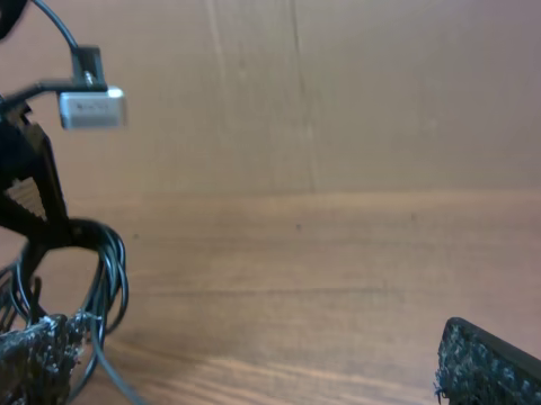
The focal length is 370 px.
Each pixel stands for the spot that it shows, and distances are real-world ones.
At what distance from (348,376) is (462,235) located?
0.257m

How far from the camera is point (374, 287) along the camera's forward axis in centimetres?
39.6

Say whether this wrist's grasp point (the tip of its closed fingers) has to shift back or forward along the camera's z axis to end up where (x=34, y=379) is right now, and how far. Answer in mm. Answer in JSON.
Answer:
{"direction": "back", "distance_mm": 21}

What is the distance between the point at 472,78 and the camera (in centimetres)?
50.8

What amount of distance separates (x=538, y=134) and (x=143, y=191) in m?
0.708

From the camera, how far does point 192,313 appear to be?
0.406 m

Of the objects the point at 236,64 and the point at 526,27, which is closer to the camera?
the point at 526,27

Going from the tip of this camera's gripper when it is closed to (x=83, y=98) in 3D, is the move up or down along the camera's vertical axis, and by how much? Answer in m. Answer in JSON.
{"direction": "up", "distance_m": 0.103}

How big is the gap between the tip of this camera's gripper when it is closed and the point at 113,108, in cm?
20.8

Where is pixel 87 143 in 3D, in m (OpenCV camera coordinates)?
(-0.397, -0.128, 0.781)

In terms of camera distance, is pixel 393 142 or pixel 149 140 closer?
pixel 393 142

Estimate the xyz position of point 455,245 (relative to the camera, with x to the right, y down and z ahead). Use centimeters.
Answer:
(22.2, 5.2, 44.1)

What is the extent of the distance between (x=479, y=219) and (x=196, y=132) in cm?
48.6

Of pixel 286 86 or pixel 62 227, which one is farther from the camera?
pixel 286 86

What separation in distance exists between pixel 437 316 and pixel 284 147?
15.09 inches

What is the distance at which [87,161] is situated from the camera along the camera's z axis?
0.803 metres

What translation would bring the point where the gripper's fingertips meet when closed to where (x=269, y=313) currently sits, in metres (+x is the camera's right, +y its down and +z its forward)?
(0.001, 0.083, 0.291)

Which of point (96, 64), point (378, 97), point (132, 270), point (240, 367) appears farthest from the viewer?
point (378, 97)

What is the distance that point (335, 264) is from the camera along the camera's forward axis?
445 millimetres

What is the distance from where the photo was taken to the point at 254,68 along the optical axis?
0.601 m

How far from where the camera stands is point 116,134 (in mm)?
747

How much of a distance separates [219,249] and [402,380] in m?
0.305

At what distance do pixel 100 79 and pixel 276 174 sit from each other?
430 millimetres

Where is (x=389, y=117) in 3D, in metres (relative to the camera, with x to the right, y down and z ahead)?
(0.183, -0.131, 0.565)

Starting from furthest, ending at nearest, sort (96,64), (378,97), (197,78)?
(197,78) > (378,97) > (96,64)

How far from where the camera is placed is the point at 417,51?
516 mm

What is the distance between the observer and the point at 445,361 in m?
0.093
